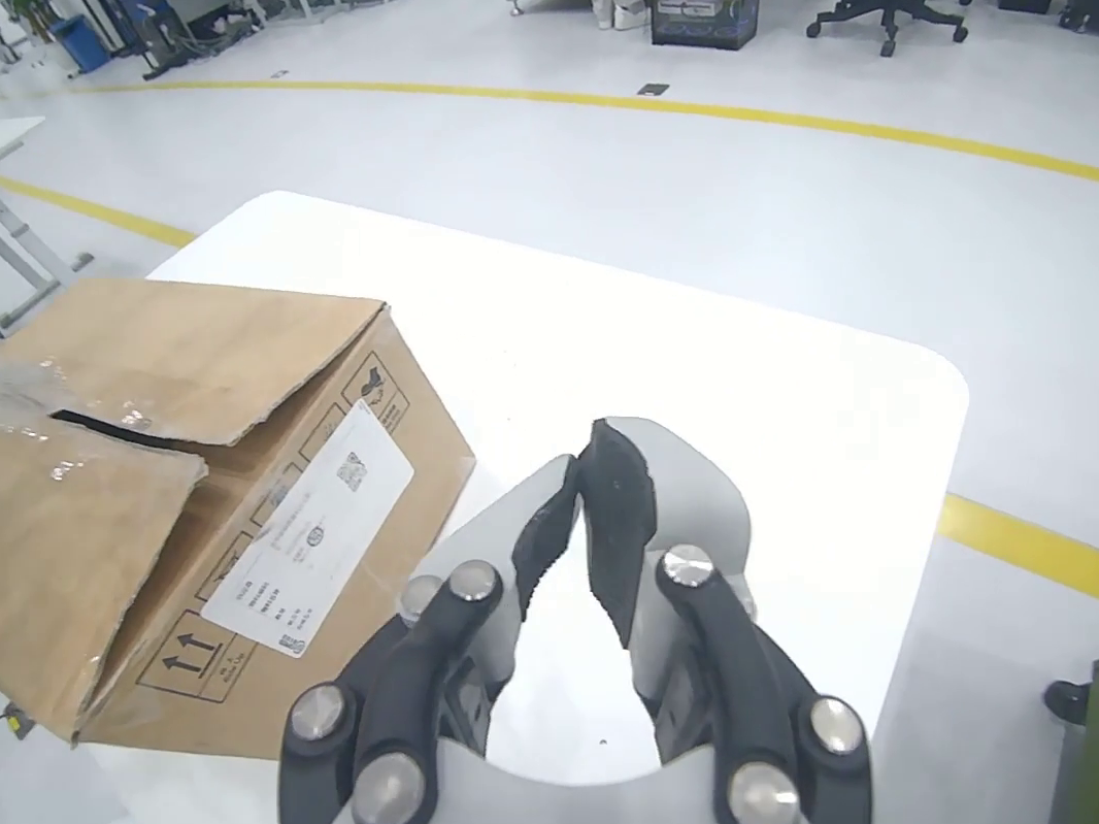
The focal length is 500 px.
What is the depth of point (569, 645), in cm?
32.3
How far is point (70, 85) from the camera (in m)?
3.954
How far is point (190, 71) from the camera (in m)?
3.550
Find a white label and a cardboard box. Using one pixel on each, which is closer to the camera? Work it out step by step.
White label: pixel (288, 580), depth ≈ 25.6 cm
Cardboard box: pixel (241, 474), depth ≈ 22.9 cm
Compare the depths: 22.9 < 25.6
Closer: cardboard box
